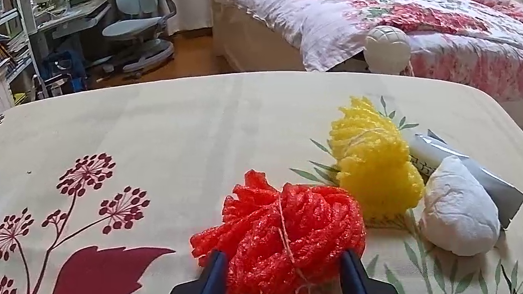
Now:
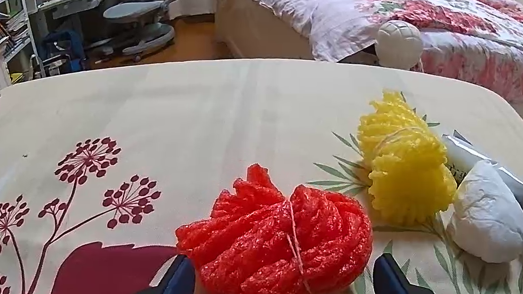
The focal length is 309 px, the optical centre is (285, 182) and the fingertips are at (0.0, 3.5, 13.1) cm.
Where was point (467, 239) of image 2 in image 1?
[436, 234]
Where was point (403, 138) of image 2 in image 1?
[365, 140]
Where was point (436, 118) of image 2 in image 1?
[414, 119]
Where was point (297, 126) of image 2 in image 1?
[274, 136]
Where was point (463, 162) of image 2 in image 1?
[433, 159]
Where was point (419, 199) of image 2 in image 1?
[384, 197]
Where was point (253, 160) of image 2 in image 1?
[240, 168]
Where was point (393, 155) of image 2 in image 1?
[355, 156]
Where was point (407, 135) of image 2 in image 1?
[369, 136]
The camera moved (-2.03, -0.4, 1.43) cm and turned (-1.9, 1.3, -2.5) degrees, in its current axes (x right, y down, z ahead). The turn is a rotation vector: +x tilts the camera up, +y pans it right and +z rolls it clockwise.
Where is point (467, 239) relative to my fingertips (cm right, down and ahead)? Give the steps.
Same point in image 1: (436, 234)
Lens distortion: too large to triangulate
Estimated depth ≈ 14.8 cm
Right of the camera ≈ 10.1 cm
Down from the camera ≈ 3.2 cm
Offset = (right, down, depth) - fingertips = (10.1, 3.2, 14.8) - (0.0, 3.5, 13.1) = (10.1, -0.3, 1.7) cm
Between the fingers? no
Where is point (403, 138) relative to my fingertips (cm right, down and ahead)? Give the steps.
Same point in image 1: (365, 140)
Lens distortion: too large to triangulate
Estimated depth ≈ 15.4 cm
Right of the camera ≈ 6.3 cm
Down from the camera ≈ -2.3 cm
Offset = (right, down, depth) - fingertips = (6.3, -2.3, 15.4) - (0.0, 3.5, 13.1) = (6.3, -5.8, 2.3) cm
Between the fingers? no
